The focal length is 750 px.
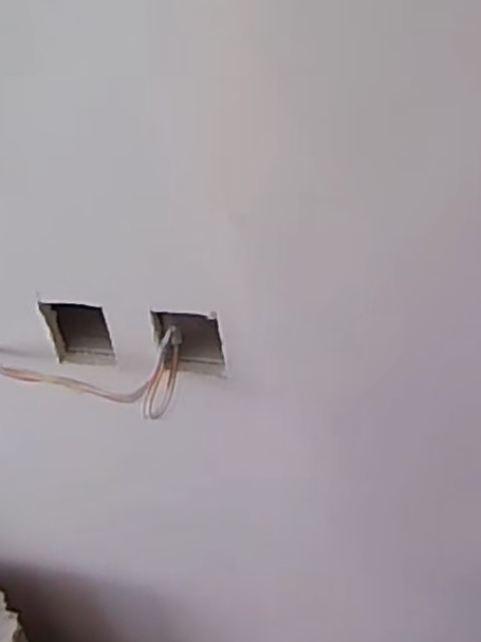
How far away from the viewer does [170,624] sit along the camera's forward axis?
1076mm

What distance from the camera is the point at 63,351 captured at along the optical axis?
2.283ft

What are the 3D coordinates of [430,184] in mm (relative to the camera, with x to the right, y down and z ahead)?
(143, -103, 552)

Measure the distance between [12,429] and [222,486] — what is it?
0.880 feet

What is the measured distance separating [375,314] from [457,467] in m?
0.21

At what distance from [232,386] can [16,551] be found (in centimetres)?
49.9

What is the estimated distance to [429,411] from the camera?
0.69m

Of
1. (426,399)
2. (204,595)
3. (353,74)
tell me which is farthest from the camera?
(204,595)

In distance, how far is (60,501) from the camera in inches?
37.78

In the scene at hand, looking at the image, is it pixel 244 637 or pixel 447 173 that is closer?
pixel 447 173

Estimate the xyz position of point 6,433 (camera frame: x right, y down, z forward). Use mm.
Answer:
(-283, 132, 941)

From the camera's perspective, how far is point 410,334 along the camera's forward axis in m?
0.63

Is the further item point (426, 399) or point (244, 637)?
point (244, 637)

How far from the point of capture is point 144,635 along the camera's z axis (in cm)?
108.7

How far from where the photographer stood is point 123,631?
107.9cm

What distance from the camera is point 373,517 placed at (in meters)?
0.86

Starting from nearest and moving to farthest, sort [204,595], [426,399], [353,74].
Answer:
1. [353,74]
2. [426,399]
3. [204,595]

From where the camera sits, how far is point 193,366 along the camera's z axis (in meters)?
0.67

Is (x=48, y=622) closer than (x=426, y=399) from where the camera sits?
No

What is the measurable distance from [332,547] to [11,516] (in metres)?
0.40

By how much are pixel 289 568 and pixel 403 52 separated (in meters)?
0.67

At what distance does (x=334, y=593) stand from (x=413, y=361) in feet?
1.48

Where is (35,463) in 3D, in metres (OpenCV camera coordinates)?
(-0.249, 0.169, 0.950)
